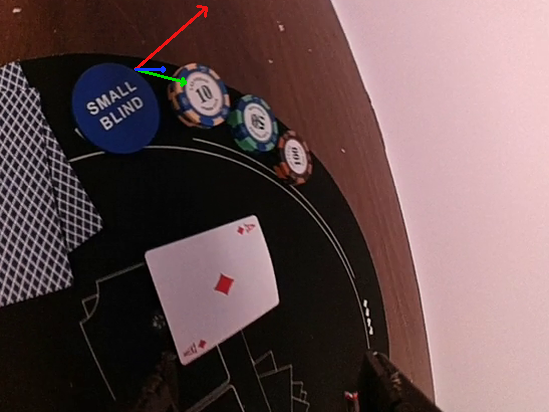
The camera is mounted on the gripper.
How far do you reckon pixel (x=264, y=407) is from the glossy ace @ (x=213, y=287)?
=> Looks like 119 millimeters.
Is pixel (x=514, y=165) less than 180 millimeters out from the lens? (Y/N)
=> N
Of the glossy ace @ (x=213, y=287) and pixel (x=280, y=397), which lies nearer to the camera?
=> I'd say pixel (x=280, y=397).
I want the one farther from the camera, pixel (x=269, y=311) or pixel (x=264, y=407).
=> My answer is pixel (x=269, y=311).
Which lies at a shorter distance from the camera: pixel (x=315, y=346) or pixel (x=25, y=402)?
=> It looks like pixel (x=25, y=402) is nearer.
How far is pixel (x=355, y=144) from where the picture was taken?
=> About 372 millimeters.
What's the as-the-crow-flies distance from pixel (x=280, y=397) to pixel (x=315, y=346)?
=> It's about 191 millimeters.
